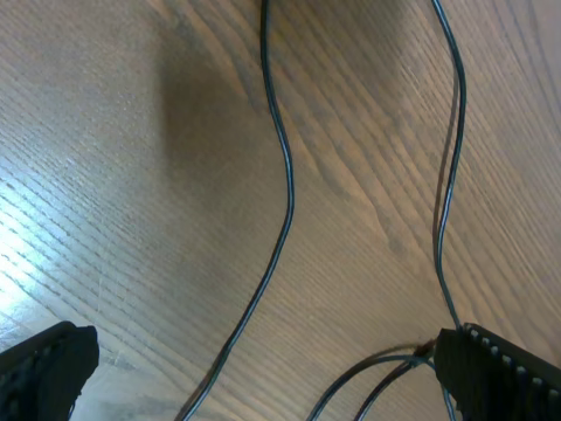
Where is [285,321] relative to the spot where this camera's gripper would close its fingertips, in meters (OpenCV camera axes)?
(0.008, 0.050, 0.193)

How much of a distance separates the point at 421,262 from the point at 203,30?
247mm

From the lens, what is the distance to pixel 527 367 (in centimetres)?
7.1

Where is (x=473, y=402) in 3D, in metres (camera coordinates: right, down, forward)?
(0.045, 0.044, 0.088)

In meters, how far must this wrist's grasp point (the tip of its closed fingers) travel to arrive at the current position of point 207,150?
0.167

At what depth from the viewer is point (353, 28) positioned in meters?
0.261

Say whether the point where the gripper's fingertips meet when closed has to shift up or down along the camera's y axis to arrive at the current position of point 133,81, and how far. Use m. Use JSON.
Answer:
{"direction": "up", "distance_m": 0.109}

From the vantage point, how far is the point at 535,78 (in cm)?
33.4

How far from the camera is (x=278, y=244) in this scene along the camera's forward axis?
0.894ft

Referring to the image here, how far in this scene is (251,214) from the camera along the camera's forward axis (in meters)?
0.261

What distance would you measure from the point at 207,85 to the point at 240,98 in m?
0.022

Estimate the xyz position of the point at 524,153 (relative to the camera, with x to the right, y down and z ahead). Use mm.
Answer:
(220, -51, 348)

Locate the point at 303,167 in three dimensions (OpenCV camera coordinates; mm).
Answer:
(16, -30, 267)

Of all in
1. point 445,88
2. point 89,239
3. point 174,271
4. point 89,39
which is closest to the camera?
point 89,39

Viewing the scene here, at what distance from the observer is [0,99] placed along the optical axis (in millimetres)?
194

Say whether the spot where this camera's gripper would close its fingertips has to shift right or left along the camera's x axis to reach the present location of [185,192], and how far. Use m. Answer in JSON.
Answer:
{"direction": "left", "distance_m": 0.057}

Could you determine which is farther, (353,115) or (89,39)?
(353,115)

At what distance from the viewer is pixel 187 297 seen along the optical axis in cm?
25.5

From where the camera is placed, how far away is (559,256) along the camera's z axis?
0.398m

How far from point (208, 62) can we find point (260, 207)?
0.098 metres

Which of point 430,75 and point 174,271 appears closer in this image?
point 174,271

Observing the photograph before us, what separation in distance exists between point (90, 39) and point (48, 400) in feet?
0.625

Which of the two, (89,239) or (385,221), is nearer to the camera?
(89,239)

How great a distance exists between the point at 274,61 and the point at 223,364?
21.4 cm

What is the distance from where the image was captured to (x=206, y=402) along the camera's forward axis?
0.277m

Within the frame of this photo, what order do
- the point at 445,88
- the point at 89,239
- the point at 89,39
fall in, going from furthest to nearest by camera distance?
the point at 445,88, the point at 89,239, the point at 89,39

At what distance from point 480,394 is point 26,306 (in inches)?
9.32
